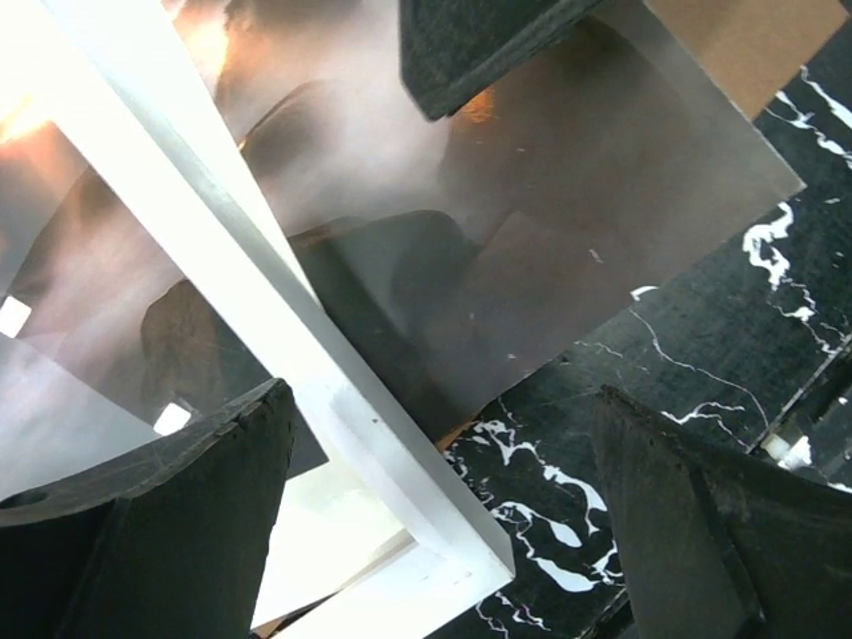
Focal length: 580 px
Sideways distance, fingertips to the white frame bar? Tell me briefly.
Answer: Should be 3.9in left.
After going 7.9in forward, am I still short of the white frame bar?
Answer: No
